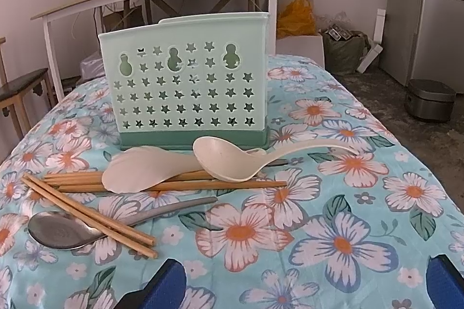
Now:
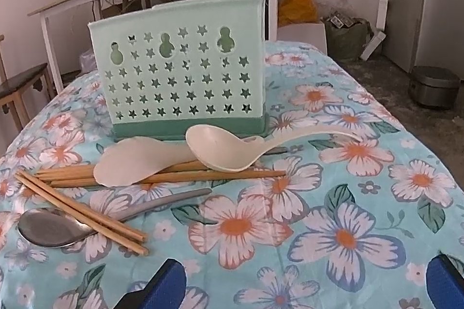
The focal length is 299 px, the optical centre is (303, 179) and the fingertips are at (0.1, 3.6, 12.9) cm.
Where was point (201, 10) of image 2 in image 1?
[208, 27]
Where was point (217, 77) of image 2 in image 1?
[223, 91]
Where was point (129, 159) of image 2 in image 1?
[137, 167]
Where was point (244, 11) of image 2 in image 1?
[249, 30]
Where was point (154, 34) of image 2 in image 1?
[163, 48]
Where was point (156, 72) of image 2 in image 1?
[163, 85]
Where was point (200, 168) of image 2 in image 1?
[206, 177]
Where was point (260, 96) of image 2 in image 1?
[262, 110]
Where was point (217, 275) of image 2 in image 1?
[222, 277]
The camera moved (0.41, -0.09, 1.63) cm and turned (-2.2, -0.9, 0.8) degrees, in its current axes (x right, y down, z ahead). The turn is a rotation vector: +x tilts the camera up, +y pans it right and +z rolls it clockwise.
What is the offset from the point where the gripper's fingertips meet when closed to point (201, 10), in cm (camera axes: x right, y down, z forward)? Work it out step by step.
Same point in image 1: (208, 27)
Lens distortion: too large to triangulate
Depth ≈ 22.3 cm
Right of the camera ≈ -9.1 cm
Down from the camera ≈ -15.0 cm
From the fingertips = (right, down, depth) - fingertips = (-9.1, -15.0, 22.3) - (0.1, 3.6, 12.9) = (-9.2, -18.6, 9.4) cm
If I closed now, would that point be between the fingertips? no
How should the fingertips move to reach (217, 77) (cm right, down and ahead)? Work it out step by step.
Same point in image 1: (223, 91)
Lens distortion: too large to triangulate
Depth ≈ 26.5 cm
Right of the camera ≈ -8.2 cm
Down from the camera ≈ -9.8 cm
From the fingertips = (right, down, depth) - fingertips = (-8.2, -9.8, 26.5) - (0.1, 3.6, 12.9) = (-8.3, -13.4, 13.6) cm
If I closed now, would that point be between the fingertips? no
